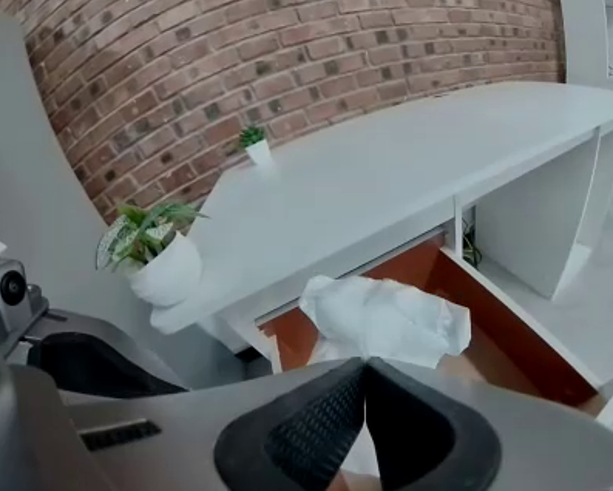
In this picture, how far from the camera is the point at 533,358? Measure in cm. 18.0
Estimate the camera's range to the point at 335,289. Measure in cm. 13.3
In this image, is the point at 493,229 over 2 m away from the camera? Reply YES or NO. NO.
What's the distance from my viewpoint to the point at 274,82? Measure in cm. 61.0
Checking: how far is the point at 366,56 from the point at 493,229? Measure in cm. 82.5
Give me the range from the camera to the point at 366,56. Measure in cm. 59.8
